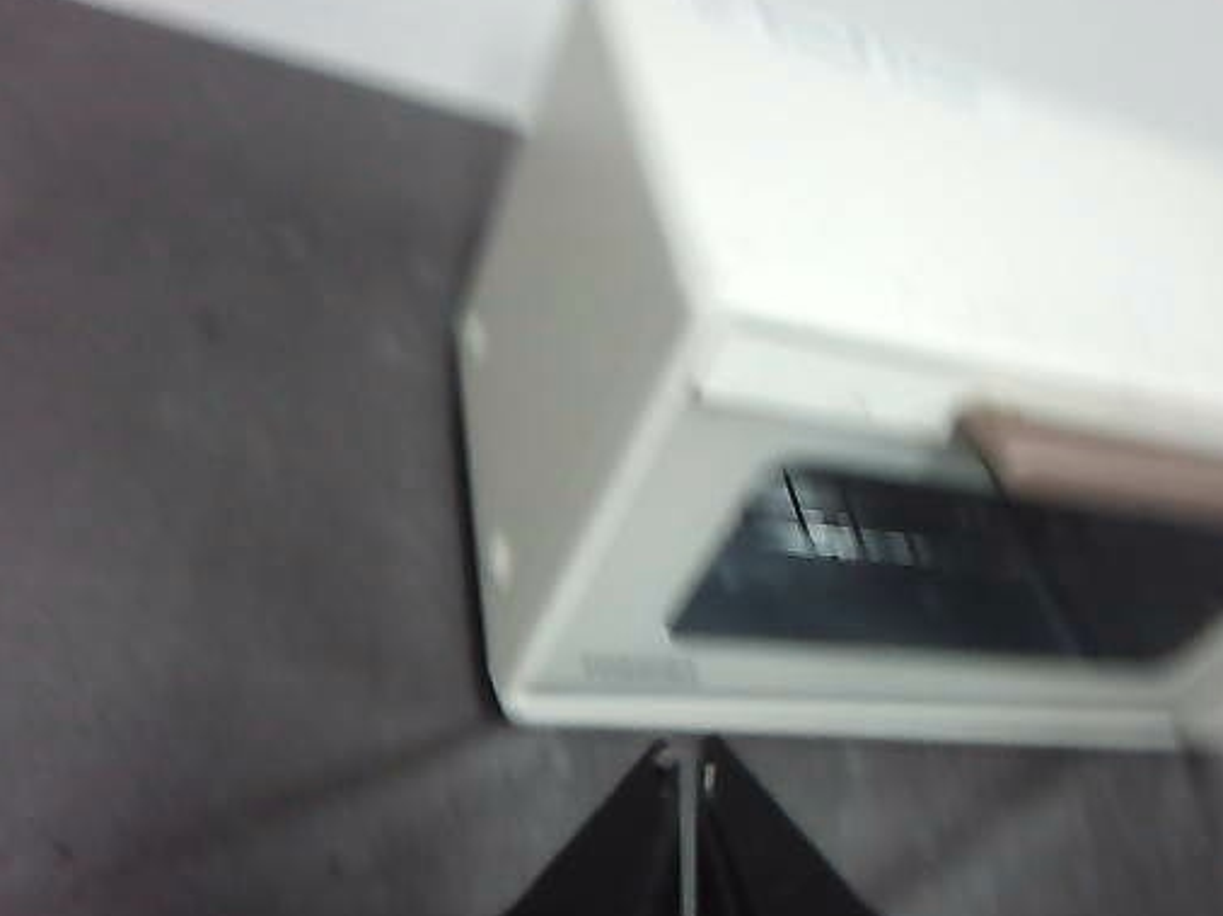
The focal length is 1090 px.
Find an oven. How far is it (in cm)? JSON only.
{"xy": [917, 436], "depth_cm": 29.6}
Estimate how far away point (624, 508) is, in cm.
29.5
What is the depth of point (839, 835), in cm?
41.7
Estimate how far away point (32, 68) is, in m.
0.56
